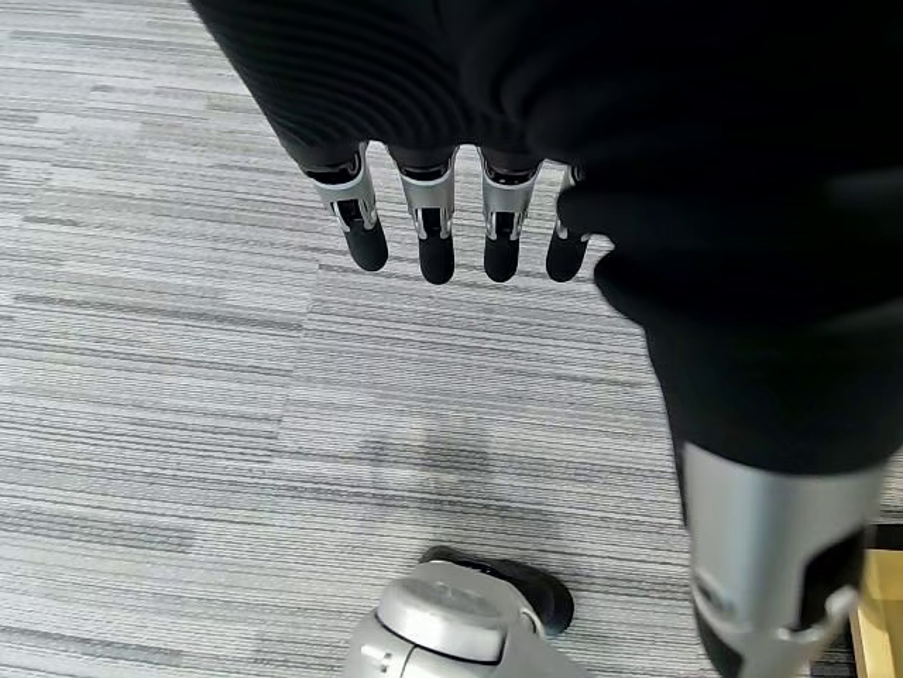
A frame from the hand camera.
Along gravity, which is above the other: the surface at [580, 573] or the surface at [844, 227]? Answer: It's the surface at [844, 227].
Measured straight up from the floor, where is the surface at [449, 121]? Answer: It's 20.8in up.
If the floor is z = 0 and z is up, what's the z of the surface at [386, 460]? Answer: It's 0.0in up.
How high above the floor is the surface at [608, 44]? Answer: Its height is 21.8in.
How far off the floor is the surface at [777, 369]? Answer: Its height is 21.0in.
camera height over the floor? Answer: The camera is at 23.1in.
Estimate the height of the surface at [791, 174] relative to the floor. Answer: Its height is 21.6in.
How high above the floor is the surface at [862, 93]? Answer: It's 21.9in up.
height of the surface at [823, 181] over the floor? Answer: It's 21.6in up.
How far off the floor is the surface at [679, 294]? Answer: Its height is 21.0in.
